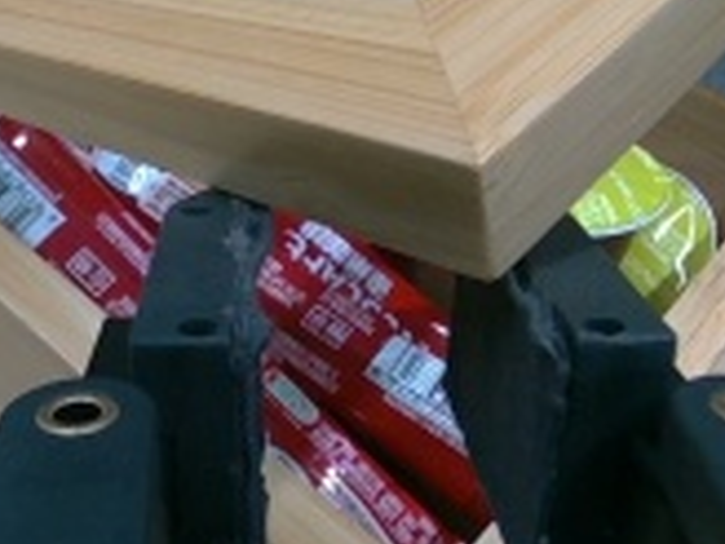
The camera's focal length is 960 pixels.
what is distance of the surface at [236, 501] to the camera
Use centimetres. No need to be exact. 8 cm
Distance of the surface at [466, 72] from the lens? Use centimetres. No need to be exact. 10 cm
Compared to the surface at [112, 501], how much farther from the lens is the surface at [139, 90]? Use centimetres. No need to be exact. 4 cm
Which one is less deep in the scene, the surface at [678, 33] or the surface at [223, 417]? the surface at [223, 417]
